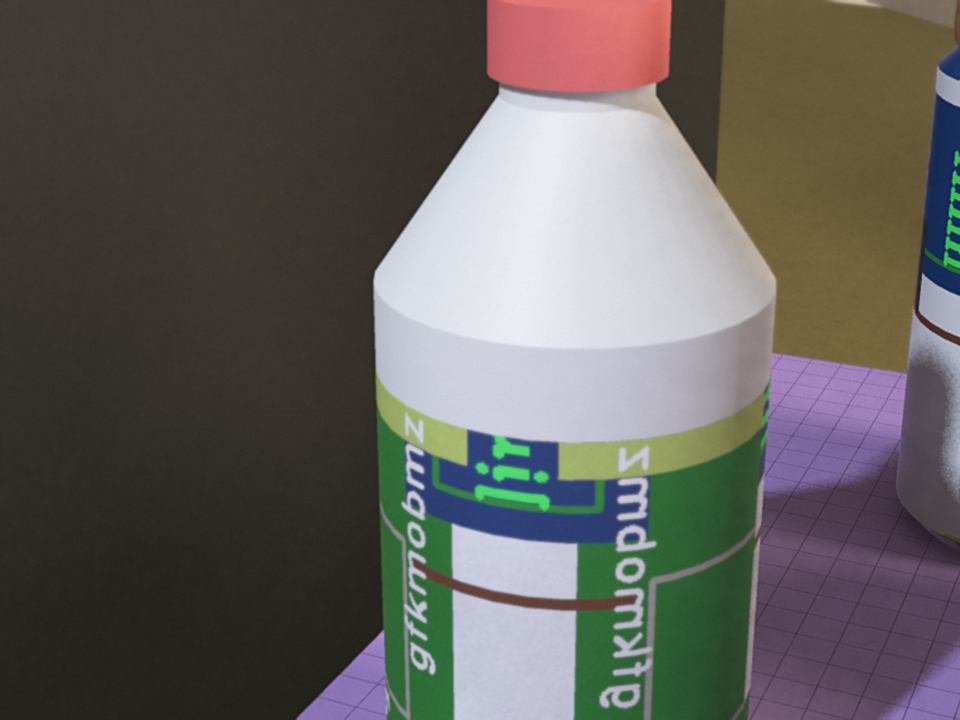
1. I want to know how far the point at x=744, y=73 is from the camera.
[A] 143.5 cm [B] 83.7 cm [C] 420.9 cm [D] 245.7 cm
C
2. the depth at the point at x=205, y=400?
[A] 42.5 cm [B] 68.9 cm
B
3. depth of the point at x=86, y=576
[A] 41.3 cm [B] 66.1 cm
B
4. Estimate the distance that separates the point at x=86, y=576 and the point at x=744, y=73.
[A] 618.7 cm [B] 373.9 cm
B
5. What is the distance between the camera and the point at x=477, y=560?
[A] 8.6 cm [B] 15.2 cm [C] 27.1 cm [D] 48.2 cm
C
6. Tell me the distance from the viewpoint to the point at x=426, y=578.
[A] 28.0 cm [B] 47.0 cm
A
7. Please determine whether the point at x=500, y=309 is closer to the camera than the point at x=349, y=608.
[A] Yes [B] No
A
